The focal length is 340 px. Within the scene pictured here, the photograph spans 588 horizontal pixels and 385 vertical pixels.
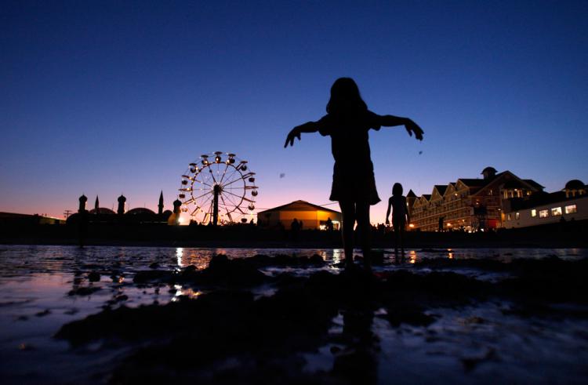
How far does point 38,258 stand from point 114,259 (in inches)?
54.6

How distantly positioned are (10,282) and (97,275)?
624 mm

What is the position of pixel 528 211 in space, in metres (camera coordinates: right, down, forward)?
(35.29, 2.83, 50.72)

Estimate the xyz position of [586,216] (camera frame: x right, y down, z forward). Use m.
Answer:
(34.90, 2.90, 40.22)

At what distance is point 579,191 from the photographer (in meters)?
47.1

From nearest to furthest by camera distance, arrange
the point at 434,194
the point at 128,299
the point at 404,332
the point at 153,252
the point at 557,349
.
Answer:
the point at 557,349
the point at 404,332
the point at 128,299
the point at 153,252
the point at 434,194

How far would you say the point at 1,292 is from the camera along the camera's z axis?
7.41 feet

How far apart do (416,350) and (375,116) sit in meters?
3.01

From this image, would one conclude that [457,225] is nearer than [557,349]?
No

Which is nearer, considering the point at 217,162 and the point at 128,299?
the point at 128,299

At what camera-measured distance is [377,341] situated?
1231 mm

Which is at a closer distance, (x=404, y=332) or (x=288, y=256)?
(x=404, y=332)

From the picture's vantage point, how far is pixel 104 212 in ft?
256

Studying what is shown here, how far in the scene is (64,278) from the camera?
3072mm

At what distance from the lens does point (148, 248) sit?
1277cm

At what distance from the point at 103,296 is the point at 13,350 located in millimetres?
1154

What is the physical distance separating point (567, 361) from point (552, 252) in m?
10.5

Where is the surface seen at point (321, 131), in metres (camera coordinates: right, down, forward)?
(0.31, -0.70, 3.87)

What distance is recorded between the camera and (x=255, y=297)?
2188 mm

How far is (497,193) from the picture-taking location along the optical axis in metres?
60.5

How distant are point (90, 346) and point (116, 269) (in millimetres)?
3349

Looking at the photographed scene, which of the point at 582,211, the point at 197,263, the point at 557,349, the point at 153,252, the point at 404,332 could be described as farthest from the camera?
the point at 582,211

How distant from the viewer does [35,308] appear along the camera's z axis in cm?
175
